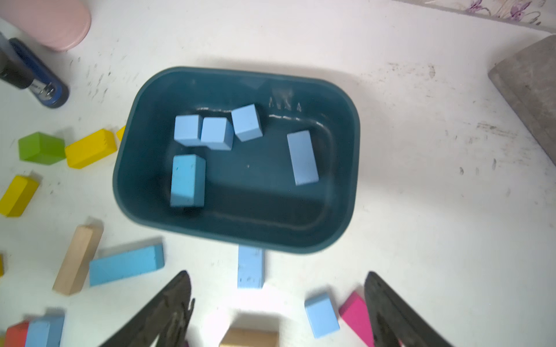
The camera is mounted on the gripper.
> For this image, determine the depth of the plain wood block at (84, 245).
Measured from the camera, the plain wood block at (84, 245) is 24.6 cm away.
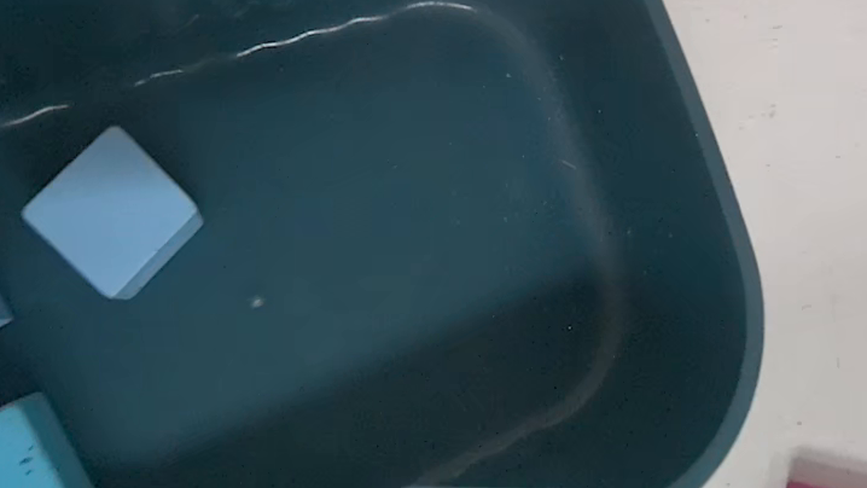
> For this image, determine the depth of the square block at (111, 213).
Measured from the camera, the square block at (111, 213) is 20.3 cm away.
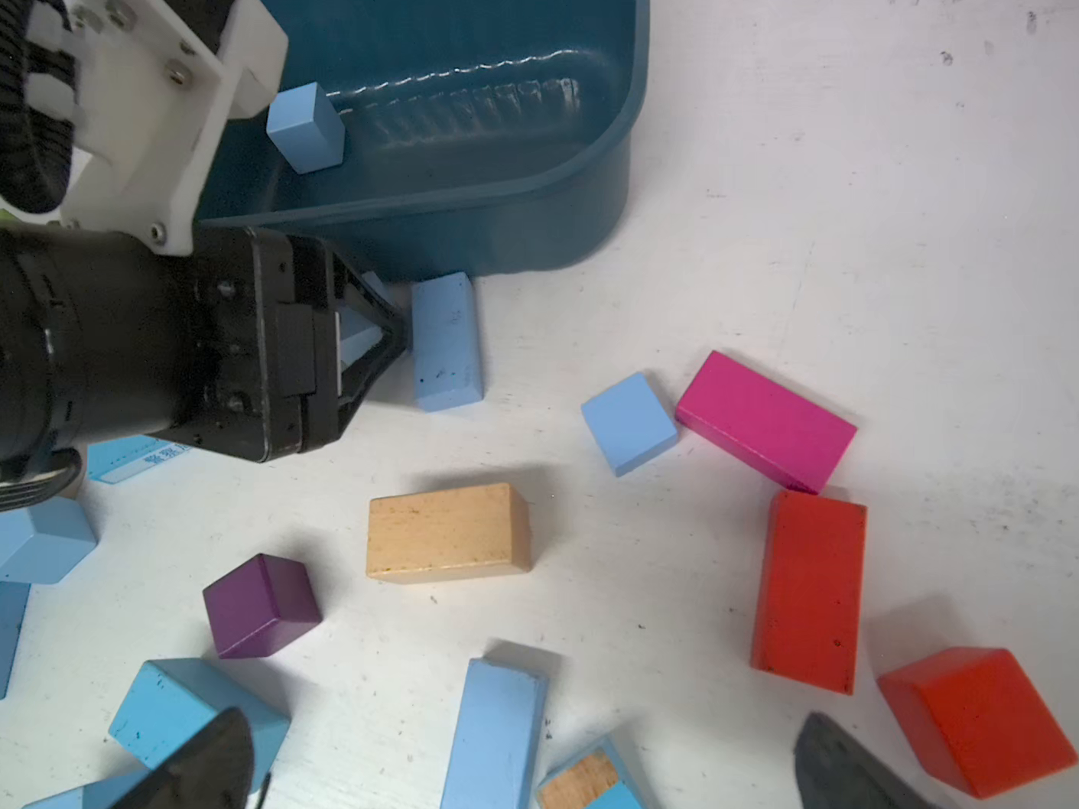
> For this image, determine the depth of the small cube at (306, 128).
Measured from the camera, the small cube at (306, 128) is 28.9 cm away.
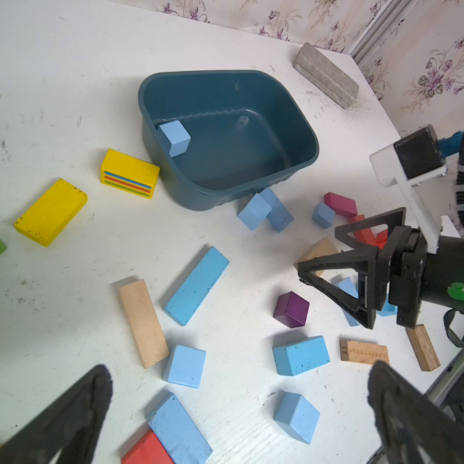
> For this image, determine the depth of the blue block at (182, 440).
Measured from the camera, the blue block at (182, 440) is 22.8 cm away.
